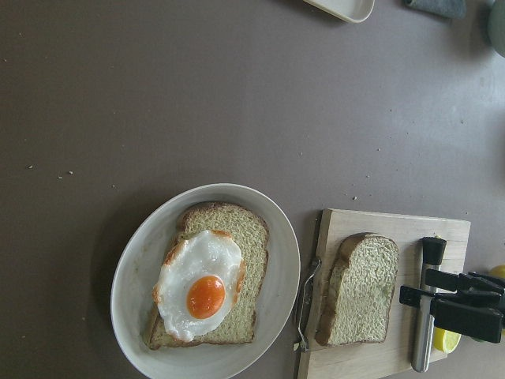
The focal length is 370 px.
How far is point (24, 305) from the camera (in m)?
0.288
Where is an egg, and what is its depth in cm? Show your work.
Pixel: (197, 288)
Endpoints: (157, 304), (243, 263)
Span in pixels = sqrt((243 - 157)**2 + (304 - 263)**2) = 95 px
Actual span ~ 8.9 cm
Distance = focal length * actual span / span in pixels = 370 * 8.9 / 95 = 34.7 cm
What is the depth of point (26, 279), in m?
0.287
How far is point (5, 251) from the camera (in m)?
0.278
